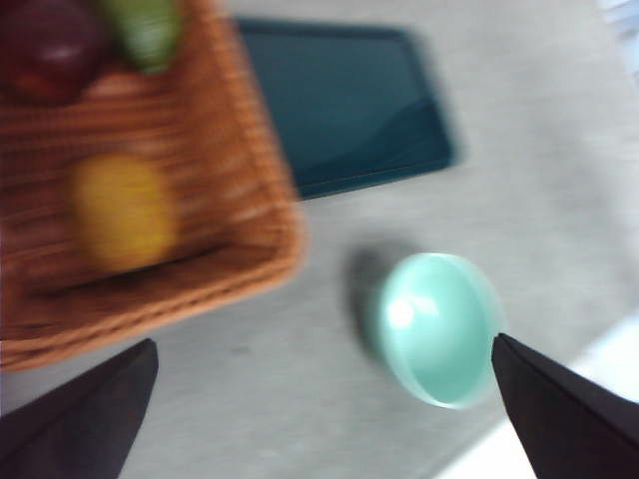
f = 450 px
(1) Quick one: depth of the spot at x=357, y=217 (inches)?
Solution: 16.2
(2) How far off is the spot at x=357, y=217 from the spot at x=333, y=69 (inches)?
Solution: 5.7
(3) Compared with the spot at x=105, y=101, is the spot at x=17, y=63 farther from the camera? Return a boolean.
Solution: false
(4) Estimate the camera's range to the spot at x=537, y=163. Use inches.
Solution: 22.8
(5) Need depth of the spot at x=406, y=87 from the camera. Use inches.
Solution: 18.9
